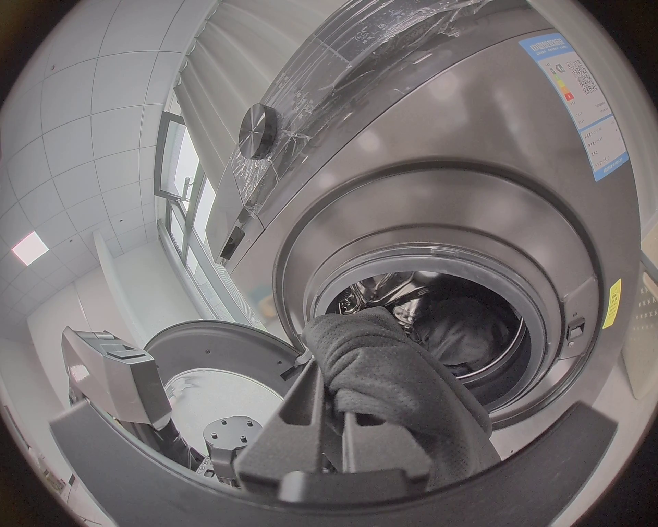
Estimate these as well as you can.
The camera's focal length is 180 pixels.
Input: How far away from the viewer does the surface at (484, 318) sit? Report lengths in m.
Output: around 0.271 m
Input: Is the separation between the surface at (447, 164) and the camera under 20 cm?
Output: yes
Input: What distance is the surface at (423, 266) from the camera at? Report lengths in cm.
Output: around 14.1 cm
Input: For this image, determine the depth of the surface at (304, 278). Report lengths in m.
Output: around 0.238 m
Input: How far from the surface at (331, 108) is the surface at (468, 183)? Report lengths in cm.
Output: around 11.8 cm
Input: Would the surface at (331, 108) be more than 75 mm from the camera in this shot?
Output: yes
